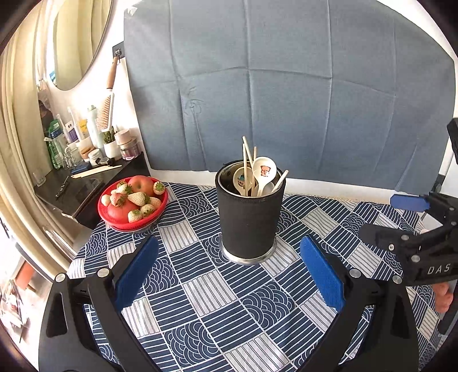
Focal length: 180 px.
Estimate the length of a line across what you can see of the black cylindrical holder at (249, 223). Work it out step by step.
Real size ≈ 9.8 cm
Edges: (218, 208), (278, 218)
Apparent size = √((278 − 218)² + (218 − 208)²) = 61 px
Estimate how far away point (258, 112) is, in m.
0.417
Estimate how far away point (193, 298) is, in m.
0.257
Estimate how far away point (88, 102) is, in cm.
48.4
